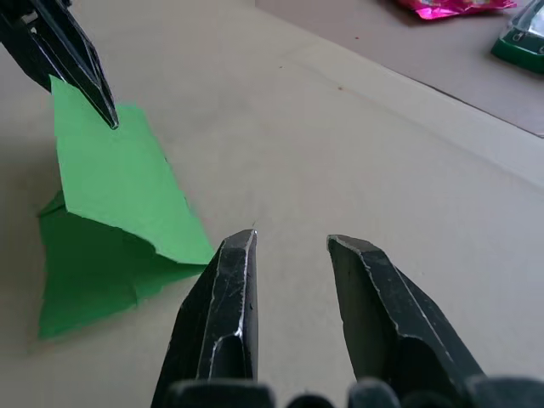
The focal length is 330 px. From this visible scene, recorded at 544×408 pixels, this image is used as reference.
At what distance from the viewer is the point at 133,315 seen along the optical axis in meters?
0.138

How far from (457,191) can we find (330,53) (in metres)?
0.162

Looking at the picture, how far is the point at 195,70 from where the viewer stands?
25.1 centimetres

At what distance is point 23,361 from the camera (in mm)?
125

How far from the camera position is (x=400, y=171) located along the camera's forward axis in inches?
7.77

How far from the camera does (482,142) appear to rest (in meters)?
0.220

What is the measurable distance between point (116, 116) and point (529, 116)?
280 millimetres

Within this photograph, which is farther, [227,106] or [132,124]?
[227,106]

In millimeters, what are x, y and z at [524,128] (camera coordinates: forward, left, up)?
(232, -178, 52)

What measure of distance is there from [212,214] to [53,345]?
0.086 meters

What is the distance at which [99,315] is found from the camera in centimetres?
13.8

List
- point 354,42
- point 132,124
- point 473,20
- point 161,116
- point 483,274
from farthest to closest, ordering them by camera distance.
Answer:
point 473,20
point 354,42
point 161,116
point 132,124
point 483,274

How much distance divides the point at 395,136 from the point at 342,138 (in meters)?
0.036

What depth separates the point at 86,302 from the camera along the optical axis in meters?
0.141

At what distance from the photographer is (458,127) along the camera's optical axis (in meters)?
0.228

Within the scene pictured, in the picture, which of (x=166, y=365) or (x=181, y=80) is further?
(x=181, y=80)

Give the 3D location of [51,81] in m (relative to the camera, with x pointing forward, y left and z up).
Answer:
(0.150, 0.101, 0.055)
